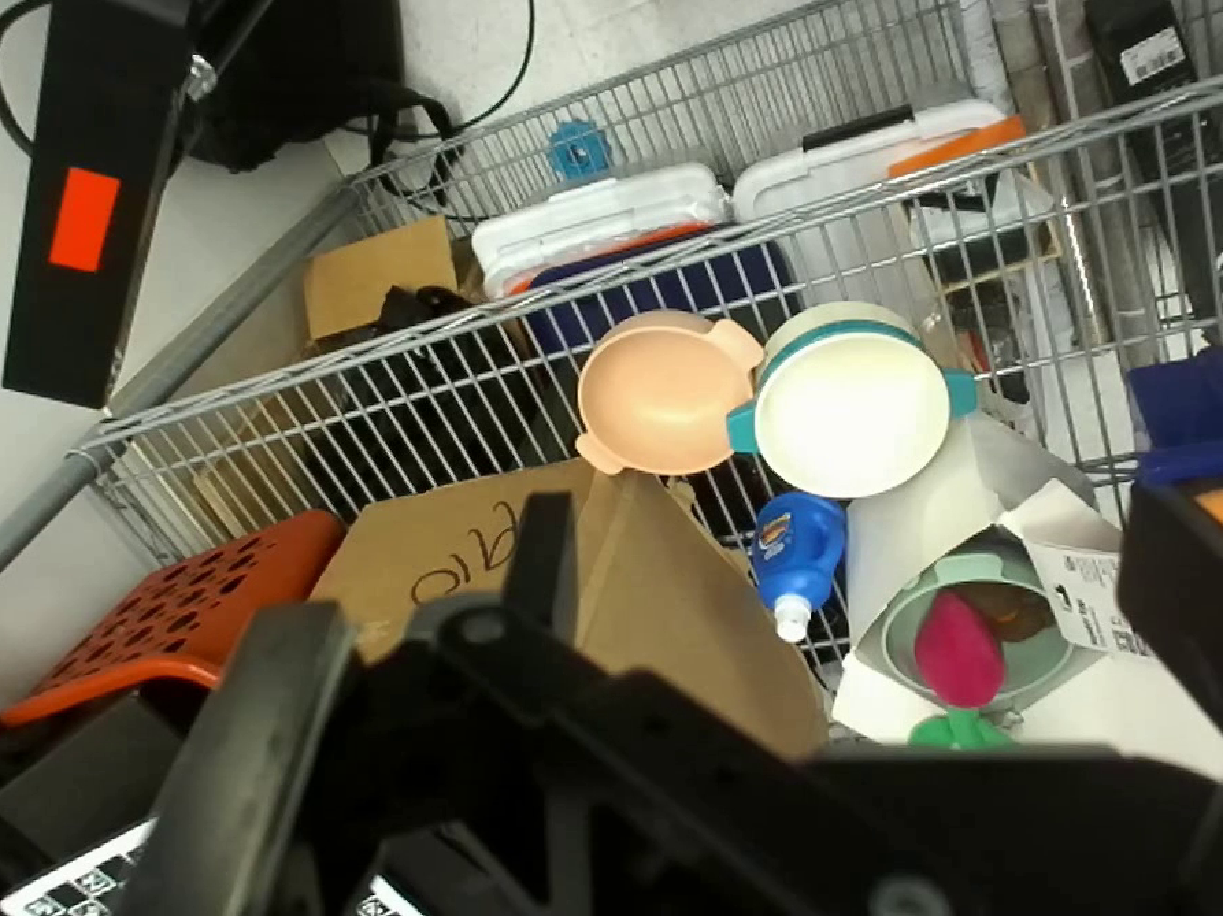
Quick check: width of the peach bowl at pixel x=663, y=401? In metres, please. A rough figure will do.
0.12 m
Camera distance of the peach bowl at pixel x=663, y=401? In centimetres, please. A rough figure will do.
73 cm
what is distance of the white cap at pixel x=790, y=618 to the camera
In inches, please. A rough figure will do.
27 in
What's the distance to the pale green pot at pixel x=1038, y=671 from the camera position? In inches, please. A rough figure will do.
26 in
